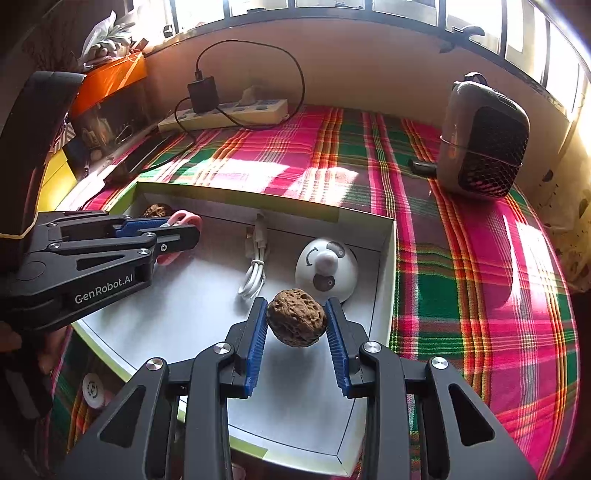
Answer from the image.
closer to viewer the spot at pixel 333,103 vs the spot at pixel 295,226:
spot at pixel 295,226
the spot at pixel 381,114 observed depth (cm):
37
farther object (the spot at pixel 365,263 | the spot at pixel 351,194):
spot at pixel 351,194
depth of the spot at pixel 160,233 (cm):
13
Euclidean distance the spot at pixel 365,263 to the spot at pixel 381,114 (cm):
36
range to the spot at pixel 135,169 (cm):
26
